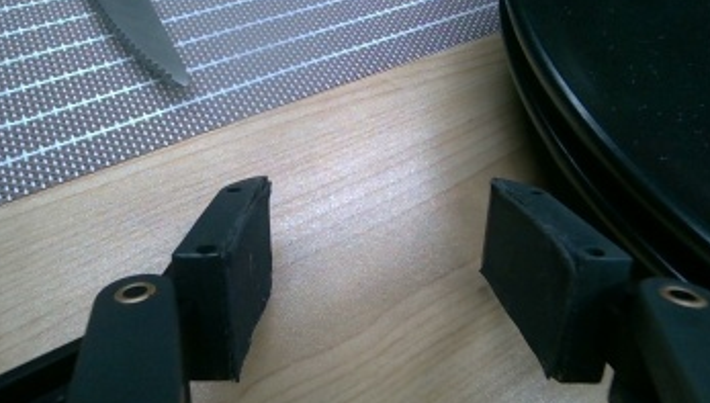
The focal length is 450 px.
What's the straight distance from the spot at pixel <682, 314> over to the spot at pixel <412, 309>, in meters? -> 0.056 m
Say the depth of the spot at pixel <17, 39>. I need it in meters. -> 0.132 m
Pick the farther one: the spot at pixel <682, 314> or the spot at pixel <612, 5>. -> the spot at pixel <612, 5>
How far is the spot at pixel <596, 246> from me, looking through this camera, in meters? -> 0.072 m
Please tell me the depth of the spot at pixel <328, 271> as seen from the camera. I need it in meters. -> 0.110 m
